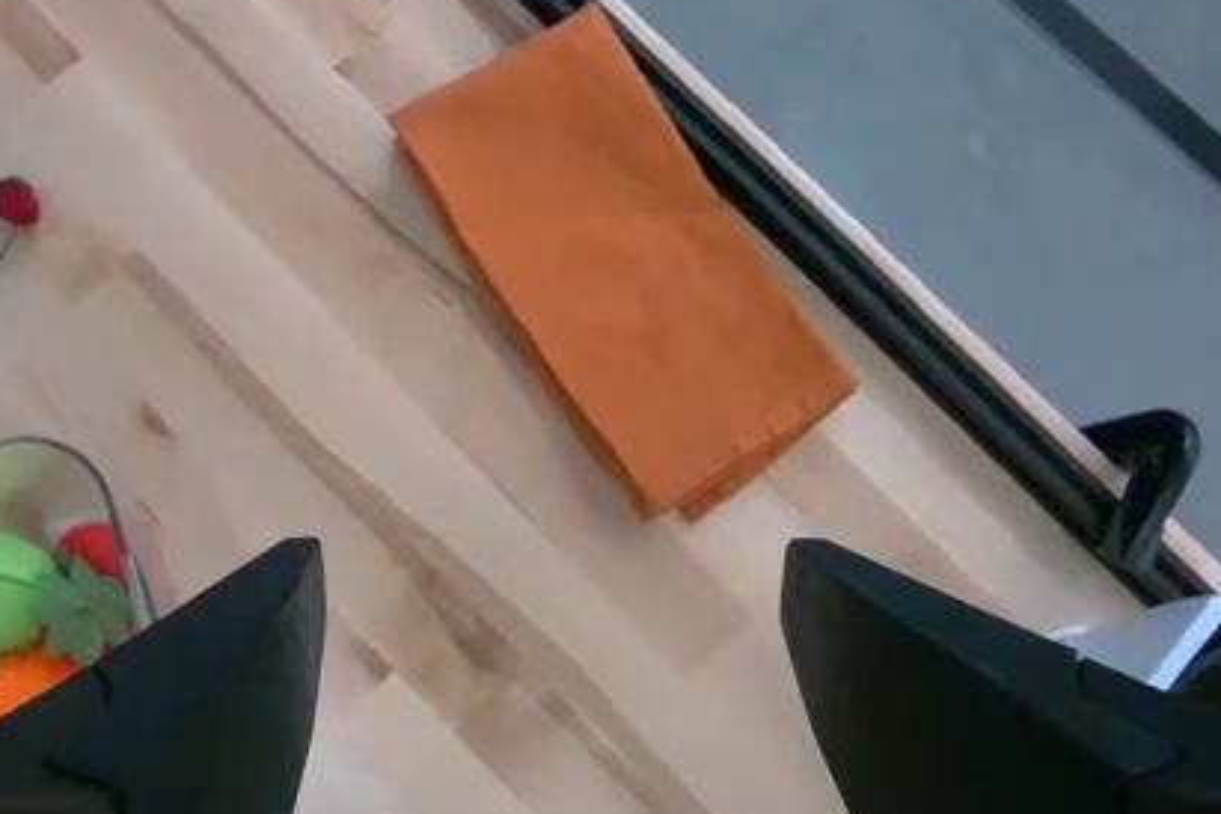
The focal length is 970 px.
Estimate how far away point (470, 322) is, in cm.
46.0
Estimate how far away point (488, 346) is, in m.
0.459
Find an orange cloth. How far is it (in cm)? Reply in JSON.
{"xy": [693, 372], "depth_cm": 45.1}
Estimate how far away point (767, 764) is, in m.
0.428
